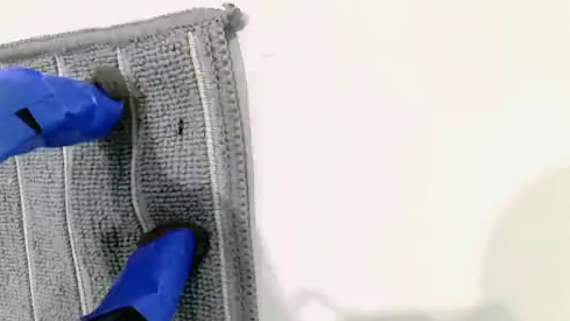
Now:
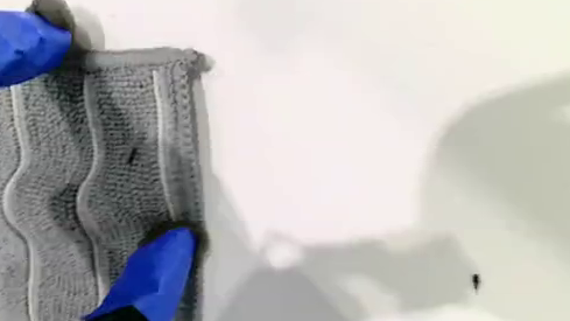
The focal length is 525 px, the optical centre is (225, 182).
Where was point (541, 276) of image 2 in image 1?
out of view
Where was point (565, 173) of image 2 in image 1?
out of view
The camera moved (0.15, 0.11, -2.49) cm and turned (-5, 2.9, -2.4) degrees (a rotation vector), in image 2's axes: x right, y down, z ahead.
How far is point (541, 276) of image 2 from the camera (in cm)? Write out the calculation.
Same point in image 1: out of view, so can't triangulate
Depth by eye ≈ 10.4 cm
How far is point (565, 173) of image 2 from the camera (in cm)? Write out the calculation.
Same point in image 1: out of view, so can't triangulate
Depth by eye ≈ 9.6 cm
